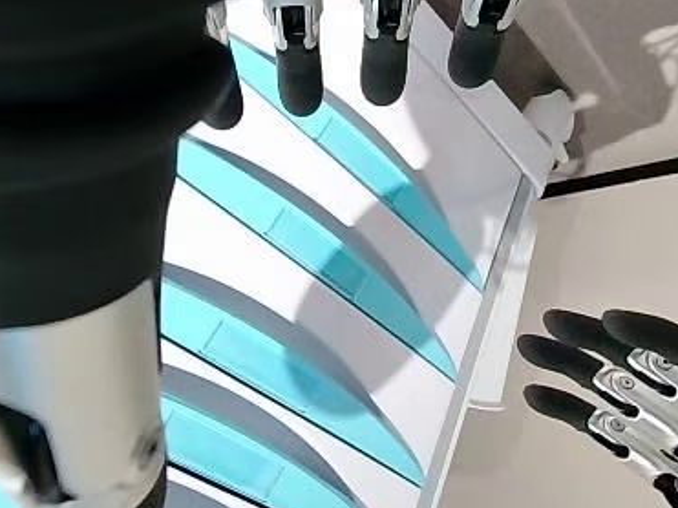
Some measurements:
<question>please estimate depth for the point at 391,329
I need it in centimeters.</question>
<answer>58.3 cm.</answer>
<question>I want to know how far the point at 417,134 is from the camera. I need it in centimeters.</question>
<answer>62.1 cm.</answer>
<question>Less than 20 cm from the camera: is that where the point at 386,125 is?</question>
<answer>No.</answer>
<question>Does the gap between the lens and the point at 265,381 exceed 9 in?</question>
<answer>Yes.</answer>
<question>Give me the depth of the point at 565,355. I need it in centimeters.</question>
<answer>22.9 cm.</answer>
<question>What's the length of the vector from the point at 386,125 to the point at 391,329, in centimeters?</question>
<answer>21.5 cm.</answer>
